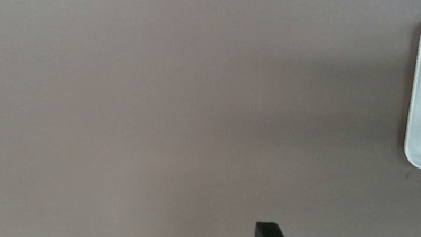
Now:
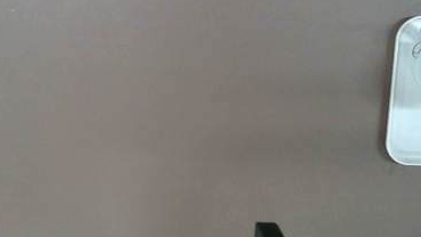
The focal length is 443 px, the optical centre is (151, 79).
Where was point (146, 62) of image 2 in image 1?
[154, 57]
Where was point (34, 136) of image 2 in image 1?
[35, 132]
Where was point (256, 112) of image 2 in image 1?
[269, 111]
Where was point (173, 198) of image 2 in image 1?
[180, 199]
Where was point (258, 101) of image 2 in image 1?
[272, 101]
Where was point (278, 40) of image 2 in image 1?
[295, 36]
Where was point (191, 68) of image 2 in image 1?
[202, 65]
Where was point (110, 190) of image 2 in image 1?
[114, 190]
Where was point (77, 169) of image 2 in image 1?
[80, 167]
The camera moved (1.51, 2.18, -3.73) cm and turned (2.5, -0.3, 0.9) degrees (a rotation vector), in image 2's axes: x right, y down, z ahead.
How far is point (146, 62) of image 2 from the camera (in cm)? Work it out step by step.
Same point in image 1: (154, 57)
Lens distortion: small
With the camera's turn undone = (154, 57) rotated by (-2.5, 0.3, -0.9) degrees = (156, 76)
Parallax in y = 76 - 62 = 14 px
Pixels from centre = 76 - 79 = -3 px
Depth = (focal length * move down - pixels from centre * move ahead) / parallax = (443 * 2.18 - (-3) * (-3.73)) / 14 = (965.74 - 11.19) / 14 = 954.55 / 14 = 68.2 cm
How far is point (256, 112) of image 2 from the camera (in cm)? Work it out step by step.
Same point in image 1: (269, 111)
Lens distortion: small
With the camera's turn undone = (269, 111) rotated by (-2.5, 0.3, -0.9) degrees = (273, 129)
Parallax in x = 273 - 256 = 17 px
Pixels from centre = 273 - 151 = 122 px
Depth = (focal length * move right - pixels from centre * move ahead) / parallax = (443 * 1.51 - 122 * (-3.73)) / 17 = (668.93 - (-455.06)) / 17 = 1123.99 / 17 = 66.1 cm
